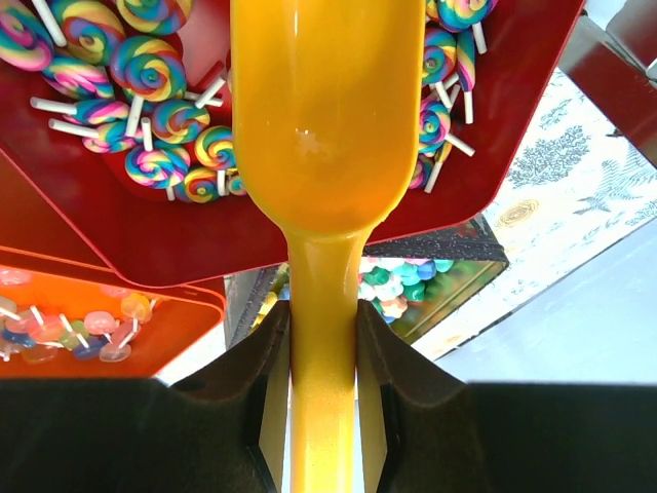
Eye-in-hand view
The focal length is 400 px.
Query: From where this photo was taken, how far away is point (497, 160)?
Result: 0.197 meters.
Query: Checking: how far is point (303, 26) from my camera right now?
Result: 0.109 meters.
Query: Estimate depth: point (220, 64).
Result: 0.163 meters.
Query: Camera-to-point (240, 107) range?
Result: 0.117 meters.
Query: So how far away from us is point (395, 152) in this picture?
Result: 0.122 meters.
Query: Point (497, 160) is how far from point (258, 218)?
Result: 0.123 meters.
